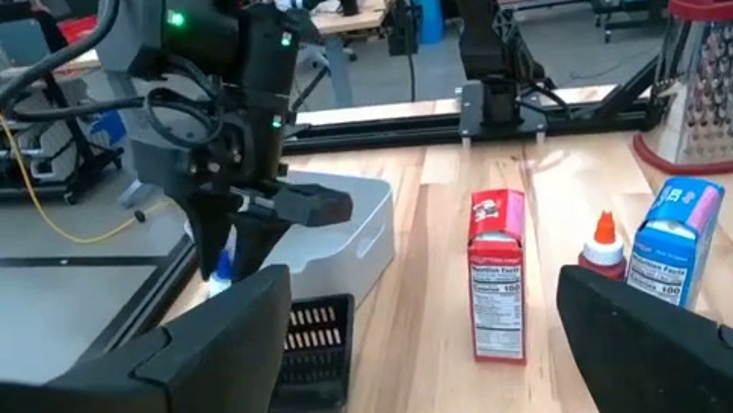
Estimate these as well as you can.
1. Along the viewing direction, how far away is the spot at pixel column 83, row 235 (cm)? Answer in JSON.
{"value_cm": 249}
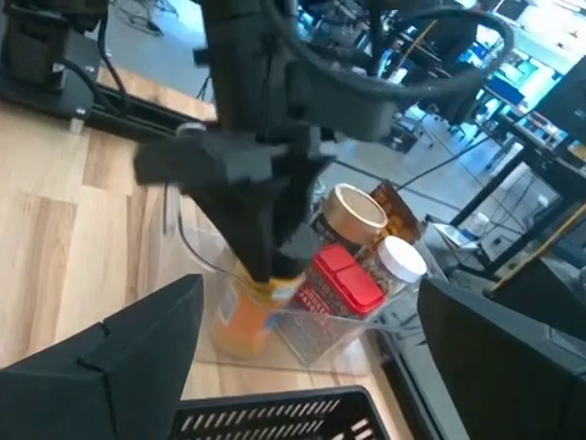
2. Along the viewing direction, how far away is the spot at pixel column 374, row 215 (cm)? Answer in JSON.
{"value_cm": 37}
